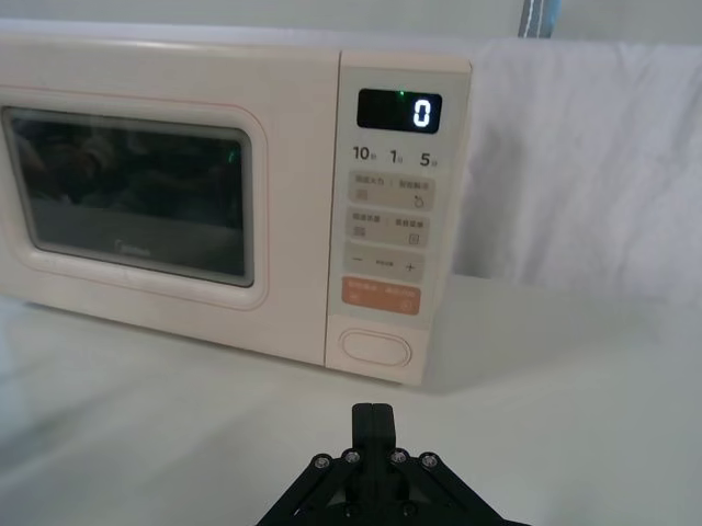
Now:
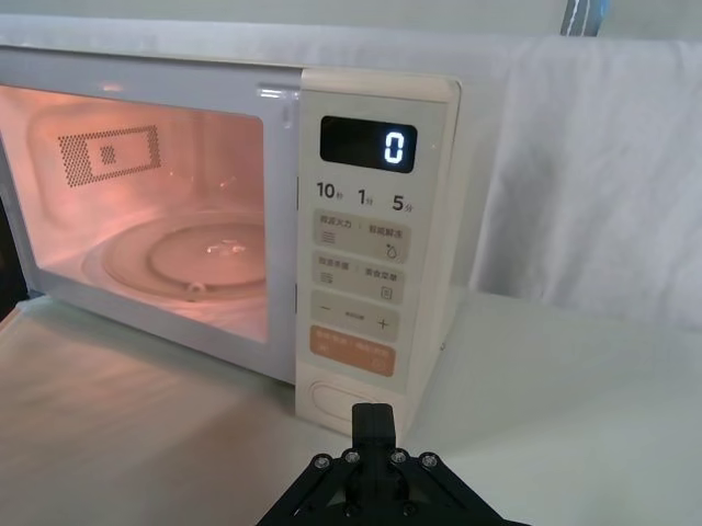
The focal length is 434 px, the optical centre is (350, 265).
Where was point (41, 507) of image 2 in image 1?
[56, 461]
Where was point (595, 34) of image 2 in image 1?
[548, 36]
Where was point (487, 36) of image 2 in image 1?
[452, 38]
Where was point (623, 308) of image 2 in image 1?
[585, 286]
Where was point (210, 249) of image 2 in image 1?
hidden
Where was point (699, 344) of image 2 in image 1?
[651, 310]
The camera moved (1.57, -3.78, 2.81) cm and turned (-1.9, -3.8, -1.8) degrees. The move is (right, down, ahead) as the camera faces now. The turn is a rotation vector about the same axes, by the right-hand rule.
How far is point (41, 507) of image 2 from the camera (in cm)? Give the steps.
In image 1: (56, 461)
Lens distortion: small
With the camera's turn undone = (56, 461) rotated by (1.9, 3.8, 1.8) degrees = (94, 428)
Parallax in y = 428 - 507 = -79 px
Pixels from centre = 428 - 265 = 163 px
Depth = (focal length * move down - pixels from centre * move ahead) / parallax = (434 * (-3.78) - 163 * 2.81) / (-79) = (-1640.52 - 458.03) / (-79) = -2098.55 / (-79) = 26.6 cm
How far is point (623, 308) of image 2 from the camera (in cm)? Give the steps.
In image 1: (585, 286)
Lens distortion: small
With the camera's turn undone = (585, 286) rotated by (1.9, 3.8, 1.8) degrees = (623, 280)
Parallax in y = 280 - 308 = -28 px
Pixels from centre = 280 - 265 = 15 px
Depth = (focal length * move down - pixels from centre * move ahead) / parallax = (434 * (-3.78) - 15 * 2.81) / (-28) = (-1640.52 - 42.15) / (-28) = -1682.67 / (-28) = 60.1 cm
